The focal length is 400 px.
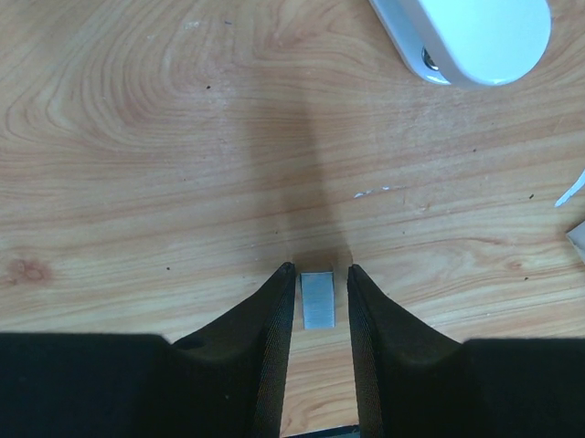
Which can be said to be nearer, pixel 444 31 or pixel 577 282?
pixel 444 31

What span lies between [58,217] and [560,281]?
19.4 centimetres

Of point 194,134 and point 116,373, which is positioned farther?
point 194,134

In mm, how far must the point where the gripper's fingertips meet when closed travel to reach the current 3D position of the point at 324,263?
4

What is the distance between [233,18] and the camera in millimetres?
116

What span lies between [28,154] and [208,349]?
0.106 meters

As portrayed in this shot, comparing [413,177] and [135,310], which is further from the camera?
[135,310]

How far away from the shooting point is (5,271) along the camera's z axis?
0.154 meters

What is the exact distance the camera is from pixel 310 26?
117 mm

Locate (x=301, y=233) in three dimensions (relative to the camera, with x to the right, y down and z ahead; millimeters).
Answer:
(3, 5, 145)

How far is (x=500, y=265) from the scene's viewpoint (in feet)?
0.490

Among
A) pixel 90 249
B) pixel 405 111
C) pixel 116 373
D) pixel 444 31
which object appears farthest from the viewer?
pixel 90 249

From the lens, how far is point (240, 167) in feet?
0.444

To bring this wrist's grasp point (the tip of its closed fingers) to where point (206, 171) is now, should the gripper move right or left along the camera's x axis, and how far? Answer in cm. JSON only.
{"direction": "left", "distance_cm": 3.9}

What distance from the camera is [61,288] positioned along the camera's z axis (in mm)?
157

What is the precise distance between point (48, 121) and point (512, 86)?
149mm

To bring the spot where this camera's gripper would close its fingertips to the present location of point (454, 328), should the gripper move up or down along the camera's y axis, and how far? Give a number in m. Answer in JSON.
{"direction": "down", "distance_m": 0.027}

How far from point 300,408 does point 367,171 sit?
0.388 feet

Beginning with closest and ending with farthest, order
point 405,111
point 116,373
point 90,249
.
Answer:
point 116,373
point 405,111
point 90,249

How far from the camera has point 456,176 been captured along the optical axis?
135 millimetres

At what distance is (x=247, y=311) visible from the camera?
0.097 metres

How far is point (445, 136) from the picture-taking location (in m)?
0.129

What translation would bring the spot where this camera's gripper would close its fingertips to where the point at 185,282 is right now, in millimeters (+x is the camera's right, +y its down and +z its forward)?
(-51, 4, 6)

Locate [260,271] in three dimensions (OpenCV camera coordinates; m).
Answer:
(-0.012, 0.020, 0.152)

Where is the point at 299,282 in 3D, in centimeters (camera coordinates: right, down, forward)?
(0.3, 2.5, 15.3)

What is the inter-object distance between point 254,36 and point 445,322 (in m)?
0.131

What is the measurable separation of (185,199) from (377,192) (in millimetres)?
68
